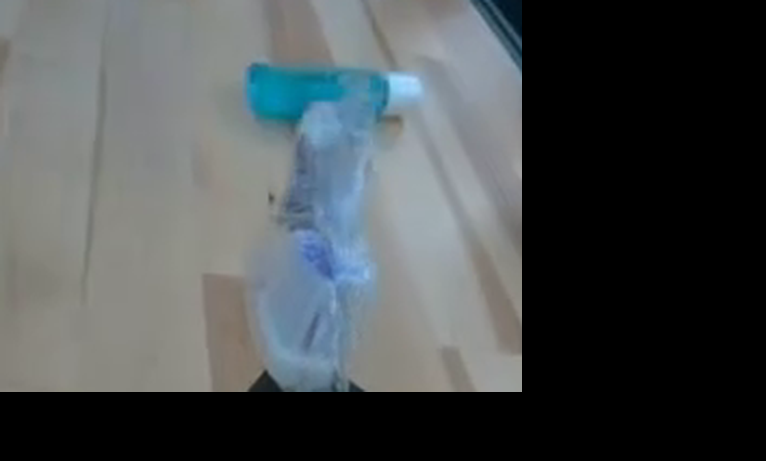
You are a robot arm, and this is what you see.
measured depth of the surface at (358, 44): 45 cm.
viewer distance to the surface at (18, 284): 24 cm.
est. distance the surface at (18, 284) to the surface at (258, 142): 14 cm.
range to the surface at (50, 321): 23 cm.
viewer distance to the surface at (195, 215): 29 cm.
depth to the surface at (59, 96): 33 cm.
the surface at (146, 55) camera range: 37 cm.
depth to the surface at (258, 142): 34 cm.
